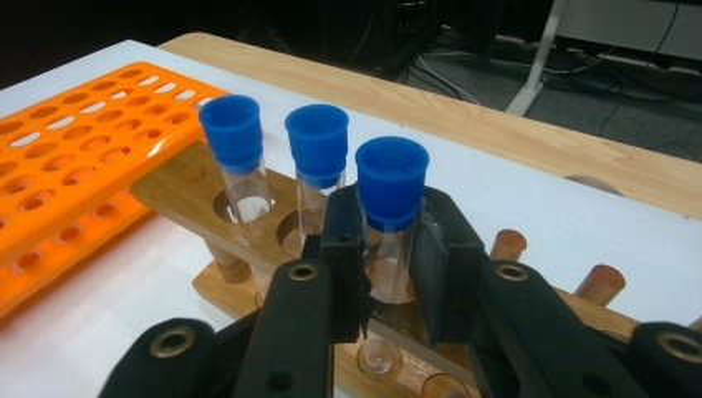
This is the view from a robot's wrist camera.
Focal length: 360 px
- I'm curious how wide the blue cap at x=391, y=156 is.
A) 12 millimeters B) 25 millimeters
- A) 12 millimeters
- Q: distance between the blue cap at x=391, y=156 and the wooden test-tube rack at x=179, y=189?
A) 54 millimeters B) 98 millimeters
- B) 98 millimeters
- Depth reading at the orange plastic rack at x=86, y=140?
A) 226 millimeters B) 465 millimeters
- A) 226 millimeters
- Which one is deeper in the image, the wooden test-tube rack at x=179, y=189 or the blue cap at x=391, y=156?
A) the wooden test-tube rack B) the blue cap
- A) the wooden test-tube rack
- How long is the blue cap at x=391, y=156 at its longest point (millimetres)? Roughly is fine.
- 19 millimeters
